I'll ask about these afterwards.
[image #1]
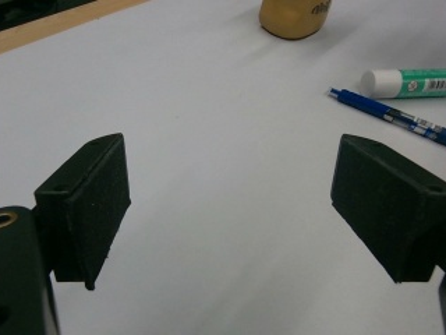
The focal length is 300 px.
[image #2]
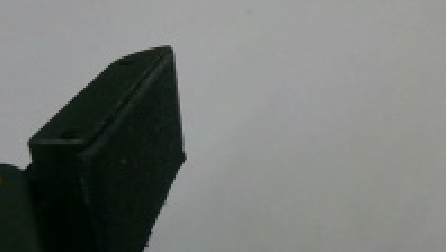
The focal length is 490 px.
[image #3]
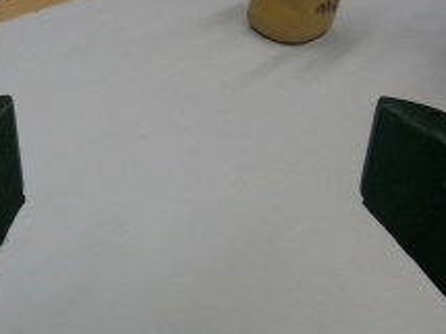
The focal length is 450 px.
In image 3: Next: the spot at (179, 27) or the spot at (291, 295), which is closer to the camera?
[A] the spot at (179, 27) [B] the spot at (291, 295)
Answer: B
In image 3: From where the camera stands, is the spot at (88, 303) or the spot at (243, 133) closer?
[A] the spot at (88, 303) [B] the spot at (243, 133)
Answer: A
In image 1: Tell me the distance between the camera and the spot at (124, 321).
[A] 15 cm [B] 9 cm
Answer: A
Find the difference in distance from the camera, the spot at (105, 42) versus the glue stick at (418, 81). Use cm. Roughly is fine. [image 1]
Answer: 6 cm
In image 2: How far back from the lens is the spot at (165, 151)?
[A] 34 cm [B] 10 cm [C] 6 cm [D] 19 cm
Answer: B
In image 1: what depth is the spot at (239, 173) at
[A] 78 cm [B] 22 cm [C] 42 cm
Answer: B
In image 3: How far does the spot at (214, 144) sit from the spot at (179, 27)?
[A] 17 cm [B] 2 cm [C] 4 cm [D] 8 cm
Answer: A
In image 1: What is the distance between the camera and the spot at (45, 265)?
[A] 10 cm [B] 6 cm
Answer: B
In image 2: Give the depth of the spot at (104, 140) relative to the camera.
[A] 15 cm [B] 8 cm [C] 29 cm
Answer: B
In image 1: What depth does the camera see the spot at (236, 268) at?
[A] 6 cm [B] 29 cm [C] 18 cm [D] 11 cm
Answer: C
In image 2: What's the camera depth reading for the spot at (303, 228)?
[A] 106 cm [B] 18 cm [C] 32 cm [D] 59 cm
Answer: B
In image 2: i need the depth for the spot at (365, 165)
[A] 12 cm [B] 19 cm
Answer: B
